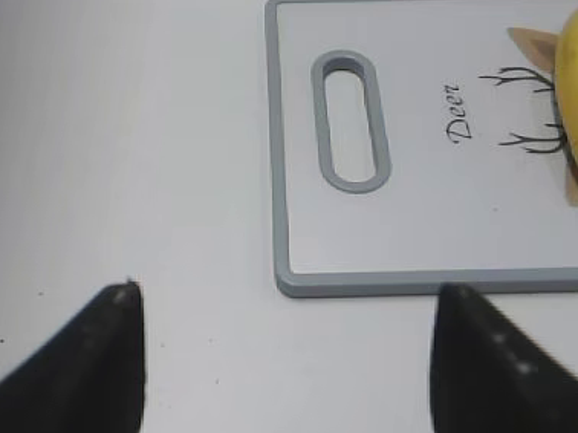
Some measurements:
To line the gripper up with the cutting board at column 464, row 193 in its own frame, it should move 0.10 meters right and 0.10 meters down.
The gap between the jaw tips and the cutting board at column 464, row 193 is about 0.32 meters.
